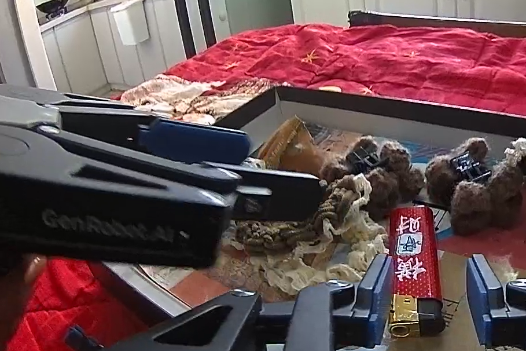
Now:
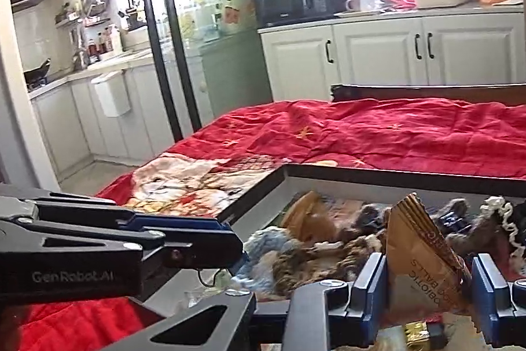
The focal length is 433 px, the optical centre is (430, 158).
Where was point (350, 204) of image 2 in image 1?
[347, 137]
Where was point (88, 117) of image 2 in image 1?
[106, 46]
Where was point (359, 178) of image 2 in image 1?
[361, 106]
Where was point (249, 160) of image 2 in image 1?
[246, 84]
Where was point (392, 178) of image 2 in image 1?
[400, 108]
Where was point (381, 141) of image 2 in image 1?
[395, 69]
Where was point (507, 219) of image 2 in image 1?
out of view
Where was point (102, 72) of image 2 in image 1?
[122, 0]
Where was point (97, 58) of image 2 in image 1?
out of view
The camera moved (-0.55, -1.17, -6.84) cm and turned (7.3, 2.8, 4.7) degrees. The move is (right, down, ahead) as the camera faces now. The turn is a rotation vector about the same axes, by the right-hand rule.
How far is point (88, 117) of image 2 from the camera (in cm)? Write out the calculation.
Same point in image 1: (106, 46)
Lens distortion: too large to triangulate
Depth ≈ 270.1 cm
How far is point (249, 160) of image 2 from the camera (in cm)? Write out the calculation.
Same point in image 1: (246, 84)
Lens distortion: too large to triangulate
Depth ≈ 53.4 cm
